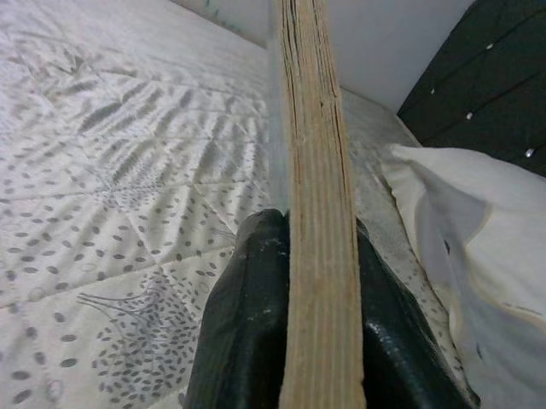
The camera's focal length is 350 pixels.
Give the depth of pixel (464, 193) relative to the camera. Say it as you would aloud.
Answer: Fifty centimetres
As seen in the photo, which lies farther from the camera: pixel (212, 311) or pixel (445, 188)?
Answer: Pixel (445, 188)
Which of the two, pixel (220, 187) or pixel (195, 115), is further from the camera?
Answer: Pixel (195, 115)
closest to cam between pixel (240, 46) and pixel (197, 94)?
Answer: Pixel (197, 94)
Pixel (197, 94) to pixel (195, 115), how far? Say it as you would aloud.
Answer: Nine centimetres
Distance between pixel (220, 187) and pixel (212, 311) please
Say it as you would aloud.
Answer: Thirty-seven centimetres
how far is pixel (464, 193) from pixel (240, 46) in real life
Say it as you would aloud.
Answer: Eighty-eight centimetres
